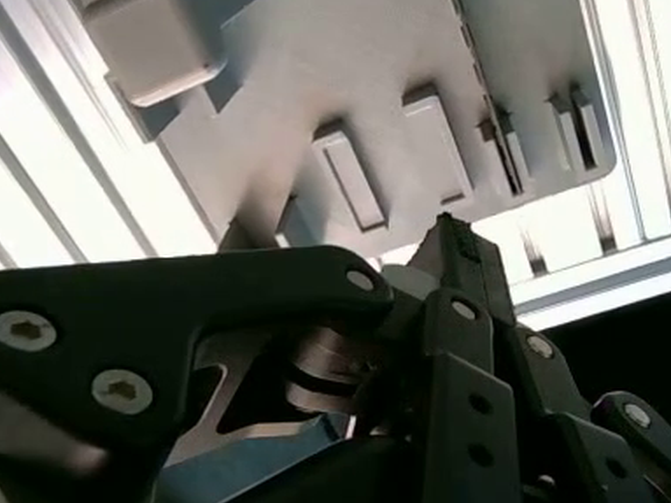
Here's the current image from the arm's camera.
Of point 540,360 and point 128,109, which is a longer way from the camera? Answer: point 128,109
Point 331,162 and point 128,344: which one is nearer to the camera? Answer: point 128,344
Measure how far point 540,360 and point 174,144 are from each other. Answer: 279mm
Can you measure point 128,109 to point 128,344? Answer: 244mm
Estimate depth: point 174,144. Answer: 361mm
